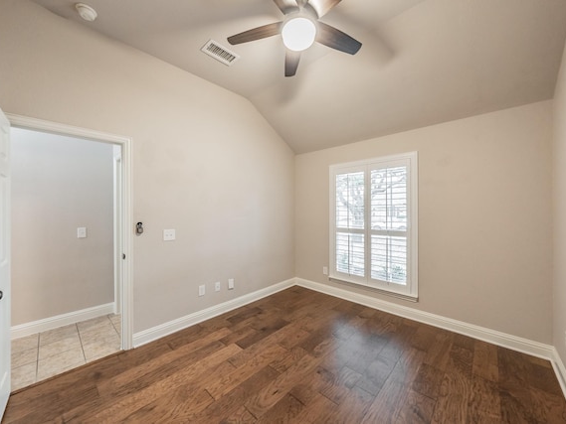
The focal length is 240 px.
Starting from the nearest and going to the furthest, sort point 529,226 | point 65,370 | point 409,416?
point 409,416 < point 65,370 < point 529,226

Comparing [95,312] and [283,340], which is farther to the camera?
[95,312]

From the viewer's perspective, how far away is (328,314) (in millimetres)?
3134

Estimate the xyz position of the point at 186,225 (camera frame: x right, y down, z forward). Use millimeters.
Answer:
(-1142, 166, 2782)

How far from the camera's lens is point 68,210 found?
9.20ft

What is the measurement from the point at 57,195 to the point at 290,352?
10.4ft

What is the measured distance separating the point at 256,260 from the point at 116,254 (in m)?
1.84

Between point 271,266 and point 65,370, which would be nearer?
point 65,370

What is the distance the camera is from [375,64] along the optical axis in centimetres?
244

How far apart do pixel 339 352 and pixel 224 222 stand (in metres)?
2.00

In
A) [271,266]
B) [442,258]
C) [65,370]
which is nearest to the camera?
[65,370]

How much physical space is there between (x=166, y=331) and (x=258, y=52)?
3.14m

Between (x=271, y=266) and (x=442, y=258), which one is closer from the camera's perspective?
(x=442, y=258)

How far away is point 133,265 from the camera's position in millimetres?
2356

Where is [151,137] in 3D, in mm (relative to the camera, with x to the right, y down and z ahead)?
(-1390, -786, 2479)

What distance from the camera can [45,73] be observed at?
1884mm

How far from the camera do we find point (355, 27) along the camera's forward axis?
212cm

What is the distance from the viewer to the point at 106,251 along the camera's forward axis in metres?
3.10

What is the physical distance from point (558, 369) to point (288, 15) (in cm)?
351

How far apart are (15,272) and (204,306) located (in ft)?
6.71

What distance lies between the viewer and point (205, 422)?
1541 millimetres

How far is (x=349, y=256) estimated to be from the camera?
11.9ft

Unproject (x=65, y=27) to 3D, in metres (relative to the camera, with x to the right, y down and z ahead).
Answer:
(-1.85, -1.57, 1.97)
